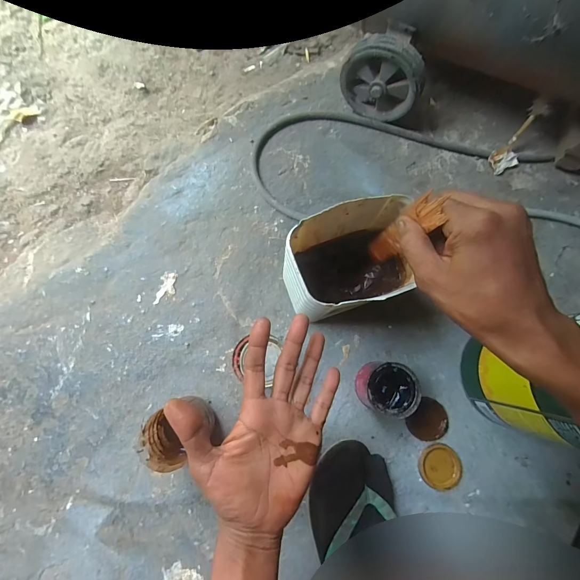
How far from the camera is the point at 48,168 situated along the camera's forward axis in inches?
26.69

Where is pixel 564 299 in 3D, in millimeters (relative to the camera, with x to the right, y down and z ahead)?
(475, 17, 531)

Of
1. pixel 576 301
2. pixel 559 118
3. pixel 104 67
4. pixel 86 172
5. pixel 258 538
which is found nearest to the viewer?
pixel 258 538

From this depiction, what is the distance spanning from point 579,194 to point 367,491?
643 millimetres

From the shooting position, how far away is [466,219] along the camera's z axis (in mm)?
207

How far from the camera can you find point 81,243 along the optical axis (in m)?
0.56

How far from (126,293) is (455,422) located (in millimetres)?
570

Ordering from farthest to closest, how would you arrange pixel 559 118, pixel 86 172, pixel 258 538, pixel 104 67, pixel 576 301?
pixel 104 67 → pixel 86 172 → pixel 559 118 → pixel 576 301 → pixel 258 538

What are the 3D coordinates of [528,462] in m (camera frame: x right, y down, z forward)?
(0.367, 0.266, 0.472)

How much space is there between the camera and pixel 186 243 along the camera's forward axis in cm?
53.3

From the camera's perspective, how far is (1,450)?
1.513ft

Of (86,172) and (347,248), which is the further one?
(86,172)

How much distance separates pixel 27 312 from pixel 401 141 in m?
0.72

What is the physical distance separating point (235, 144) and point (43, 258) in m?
0.41

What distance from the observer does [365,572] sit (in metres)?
0.45

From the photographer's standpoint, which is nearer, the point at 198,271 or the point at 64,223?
the point at 198,271

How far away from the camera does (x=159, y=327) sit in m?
0.50

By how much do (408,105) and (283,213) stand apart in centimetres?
27.7

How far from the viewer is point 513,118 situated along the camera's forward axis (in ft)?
1.93

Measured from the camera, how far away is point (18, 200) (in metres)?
0.66

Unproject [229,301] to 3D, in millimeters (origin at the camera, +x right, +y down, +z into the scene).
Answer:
(-100, 19, 508)

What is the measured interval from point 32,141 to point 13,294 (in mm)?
413

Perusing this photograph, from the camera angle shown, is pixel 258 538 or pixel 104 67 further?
pixel 104 67
